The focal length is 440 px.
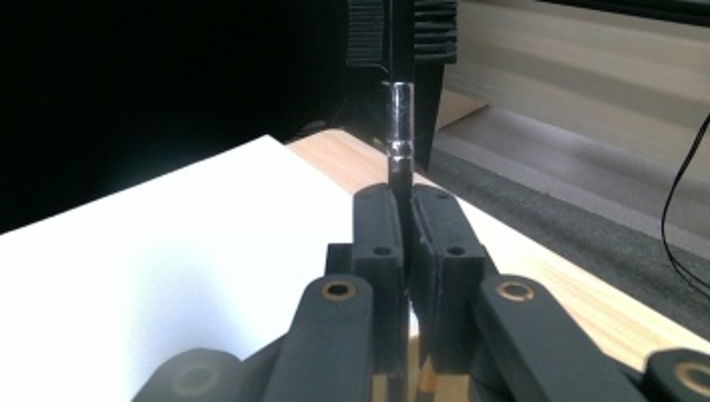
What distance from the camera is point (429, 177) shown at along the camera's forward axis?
1.63 m

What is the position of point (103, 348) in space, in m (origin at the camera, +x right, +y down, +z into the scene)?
(-0.177, 0.104, 0.311)

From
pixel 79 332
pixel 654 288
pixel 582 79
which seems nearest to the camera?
pixel 79 332

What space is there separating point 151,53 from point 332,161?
0.47 metres

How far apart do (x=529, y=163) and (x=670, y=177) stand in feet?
1.53

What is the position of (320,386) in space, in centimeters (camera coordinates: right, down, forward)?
(-0.4, 2.2, 5.1)

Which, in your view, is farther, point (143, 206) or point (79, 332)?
point (143, 206)

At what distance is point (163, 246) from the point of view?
1.300 ft

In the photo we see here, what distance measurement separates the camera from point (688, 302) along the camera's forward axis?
1.11 metres

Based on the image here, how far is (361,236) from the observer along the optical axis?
8.5cm

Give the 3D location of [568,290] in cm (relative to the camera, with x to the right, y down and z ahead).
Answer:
(17.3, 7.3, 35.2)

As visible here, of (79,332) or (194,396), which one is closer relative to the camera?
(194,396)

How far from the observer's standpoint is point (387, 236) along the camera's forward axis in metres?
0.09

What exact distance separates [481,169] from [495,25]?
517 millimetres

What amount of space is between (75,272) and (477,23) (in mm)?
1405

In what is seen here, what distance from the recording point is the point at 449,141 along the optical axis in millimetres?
1829

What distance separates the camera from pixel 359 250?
8.0cm

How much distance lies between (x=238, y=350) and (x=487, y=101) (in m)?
1.43

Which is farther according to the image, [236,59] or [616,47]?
[616,47]

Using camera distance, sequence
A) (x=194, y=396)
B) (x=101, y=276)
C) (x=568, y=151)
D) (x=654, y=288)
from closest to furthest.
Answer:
(x=194, y=396), (x=101, y=276), (x=654, y=288), (x=568, y=151)

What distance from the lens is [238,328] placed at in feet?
1.04

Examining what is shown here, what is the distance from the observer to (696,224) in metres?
1.32

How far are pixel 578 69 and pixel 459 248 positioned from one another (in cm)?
138.8
